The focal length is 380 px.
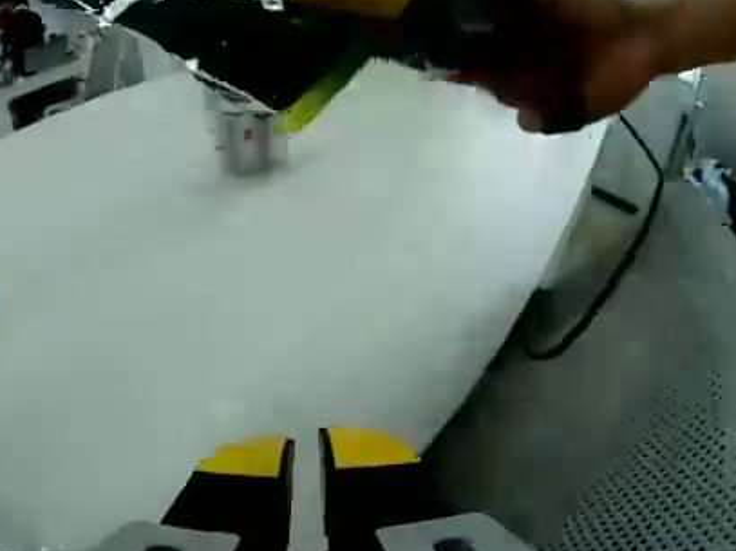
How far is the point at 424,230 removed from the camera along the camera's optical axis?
357 millimetres

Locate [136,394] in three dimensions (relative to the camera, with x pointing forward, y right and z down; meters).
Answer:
(0.203, -0.144, 0.079)

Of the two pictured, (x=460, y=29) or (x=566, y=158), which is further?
(x=566, y=158)

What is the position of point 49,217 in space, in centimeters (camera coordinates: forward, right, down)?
(34.5, -38.4, -6.7)

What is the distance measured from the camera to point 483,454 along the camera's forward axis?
0.20 m

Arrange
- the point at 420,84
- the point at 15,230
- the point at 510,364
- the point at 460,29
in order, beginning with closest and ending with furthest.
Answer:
the point at 460,29
the point at 510,364
the point at 15,230
the point at 420,84

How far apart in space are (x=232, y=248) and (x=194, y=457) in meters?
0.19

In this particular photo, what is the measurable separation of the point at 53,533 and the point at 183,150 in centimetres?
50.2

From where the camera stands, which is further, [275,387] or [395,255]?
[395,255]

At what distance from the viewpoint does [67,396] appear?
190 millimetres

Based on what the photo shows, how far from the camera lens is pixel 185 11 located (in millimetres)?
100

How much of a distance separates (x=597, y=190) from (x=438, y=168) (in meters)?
2.03

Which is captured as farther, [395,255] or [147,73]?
[147,73]

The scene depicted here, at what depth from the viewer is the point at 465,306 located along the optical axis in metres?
0.28

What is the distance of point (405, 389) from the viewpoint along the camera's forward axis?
0.750ft

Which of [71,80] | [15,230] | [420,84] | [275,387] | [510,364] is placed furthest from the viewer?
[71,80]

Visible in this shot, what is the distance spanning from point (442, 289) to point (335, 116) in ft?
1.40

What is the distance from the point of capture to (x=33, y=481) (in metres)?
0.14

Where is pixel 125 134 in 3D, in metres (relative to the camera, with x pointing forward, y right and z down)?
(0.550, -0.425, -0.252)

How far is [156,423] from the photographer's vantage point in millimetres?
191

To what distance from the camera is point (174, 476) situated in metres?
0.17

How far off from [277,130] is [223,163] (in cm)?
7.5

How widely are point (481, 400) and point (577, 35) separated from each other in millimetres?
221
